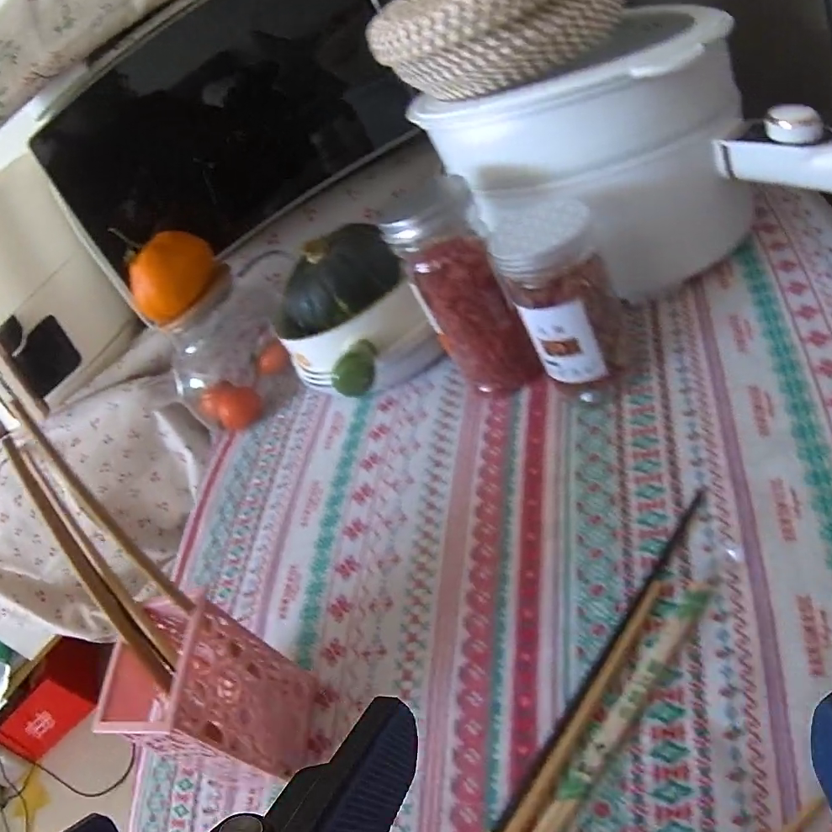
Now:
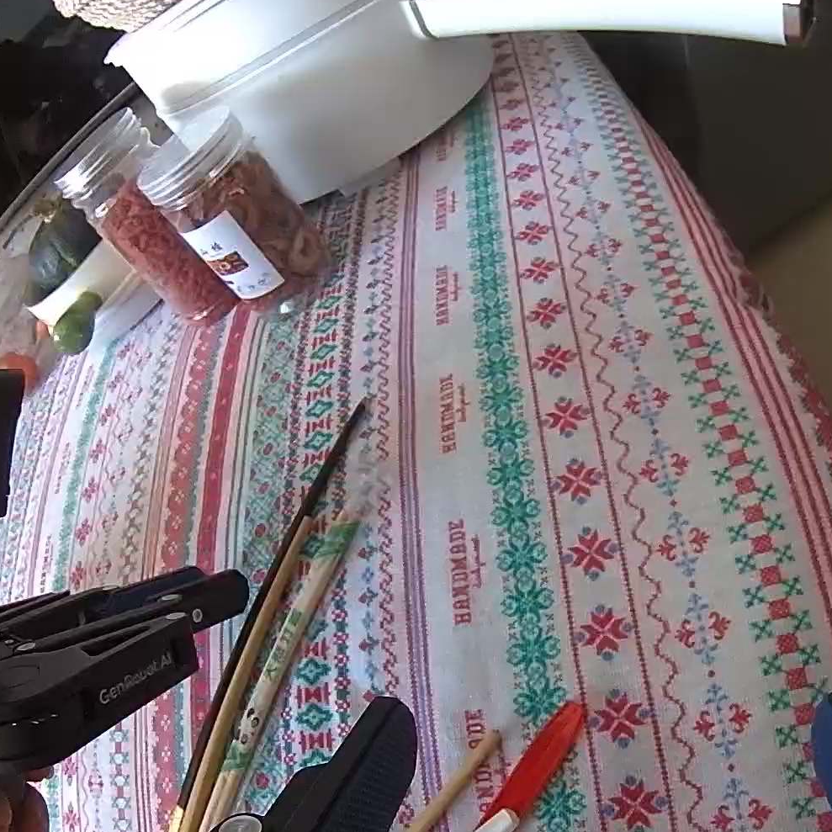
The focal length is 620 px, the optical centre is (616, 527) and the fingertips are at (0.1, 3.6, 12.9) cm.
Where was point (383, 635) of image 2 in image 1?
[743, 684]
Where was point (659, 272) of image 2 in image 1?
out of view
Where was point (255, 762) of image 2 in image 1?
[595, 792]
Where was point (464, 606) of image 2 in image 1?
[817, 663]
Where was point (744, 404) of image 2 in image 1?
out of view
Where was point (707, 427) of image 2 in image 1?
out of view
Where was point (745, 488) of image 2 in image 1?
out of view
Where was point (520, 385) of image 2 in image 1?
out of view
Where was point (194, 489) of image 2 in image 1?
[506, 545]
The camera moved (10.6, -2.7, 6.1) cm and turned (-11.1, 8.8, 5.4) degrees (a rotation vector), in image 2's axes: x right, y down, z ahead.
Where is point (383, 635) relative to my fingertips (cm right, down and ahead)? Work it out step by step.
Match in image 1: (743, 684)
Lens distortion: too large to triangulate
Depth by eye ≈ 21.8 cm
Right of the camera ≈ -8.8 cm
Down from the camera ≈ 4.0 cm
From the fingertips = (right, down, depth) - fingertips = (-8.8, 4.0, 21.8) - (0.1, 3.6, 12.9) = (-8.9, 0.4, 8.9) cm
Would the fingertips close on that exact spot? no
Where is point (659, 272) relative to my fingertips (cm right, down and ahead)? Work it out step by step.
Match in image 1: out of view, so can't triangulate
Depth by eye ≈ 26.0 cm
Right of the camera ≈ 1.9 cm
Down from the camera ≈ -11.4 cm
From the fingertips = (right, down, depth) - fingertips = (1.9, -11.4, 26.0) - (0.1, 3.6, 12.9) = (1.8, -15.0, 13.1) cm
Would the fingertips close on that exact spot? no
